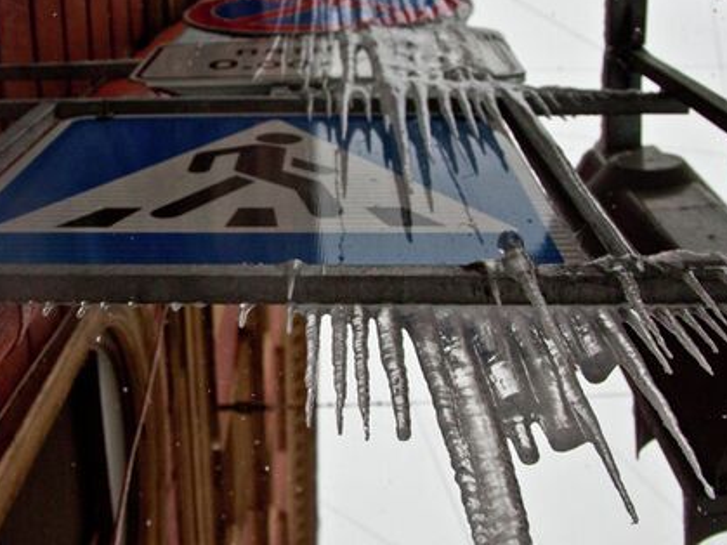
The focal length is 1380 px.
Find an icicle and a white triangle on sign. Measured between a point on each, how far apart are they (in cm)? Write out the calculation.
Icicle: pixel (582, 407), depth ≈ 137.2 cm
White triangle on sign: pixel (255, 193), depth ≈ 159.8 cm
Difference in the image plane ≈ 39.0 cm
Depth difference = 159.8 − 137.2 = 22.6 cm
Straight-line distance = √(difference in the image plane² + depth difference²) = √(39.0² + 22.6²) = 45.1 cm
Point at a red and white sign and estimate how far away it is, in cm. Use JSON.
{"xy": [334, 2], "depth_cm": 311.5}
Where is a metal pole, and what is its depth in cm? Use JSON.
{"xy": [242, 103], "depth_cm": 191.4}
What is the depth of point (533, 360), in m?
1.39
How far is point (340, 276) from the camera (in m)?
1.35
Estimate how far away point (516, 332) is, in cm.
140.1
